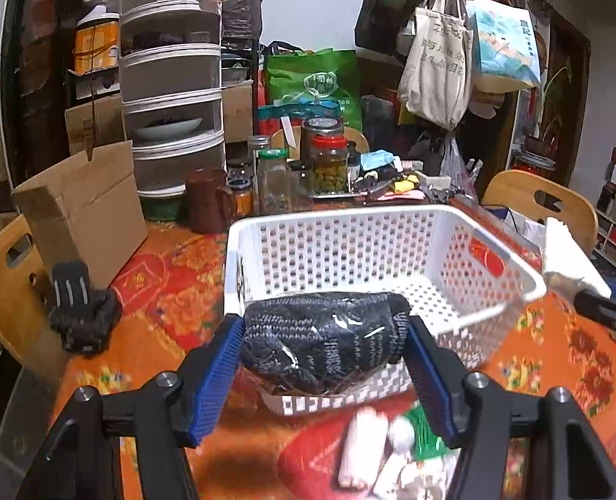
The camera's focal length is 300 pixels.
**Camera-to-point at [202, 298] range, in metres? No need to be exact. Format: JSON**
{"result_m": 0.48}

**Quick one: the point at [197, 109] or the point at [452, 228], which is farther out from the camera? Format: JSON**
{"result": "point at [197, 109]"}

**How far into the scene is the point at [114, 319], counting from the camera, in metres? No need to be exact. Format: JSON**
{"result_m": 0.41}

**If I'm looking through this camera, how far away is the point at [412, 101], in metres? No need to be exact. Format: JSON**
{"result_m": 1.00}

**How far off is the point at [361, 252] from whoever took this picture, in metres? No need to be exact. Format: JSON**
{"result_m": 0.46}

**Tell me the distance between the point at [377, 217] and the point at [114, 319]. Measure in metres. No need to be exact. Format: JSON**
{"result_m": 0.44}

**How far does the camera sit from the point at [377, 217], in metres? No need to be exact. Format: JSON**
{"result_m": 0.45}

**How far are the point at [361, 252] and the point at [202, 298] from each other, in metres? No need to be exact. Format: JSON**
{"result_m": 0.27}

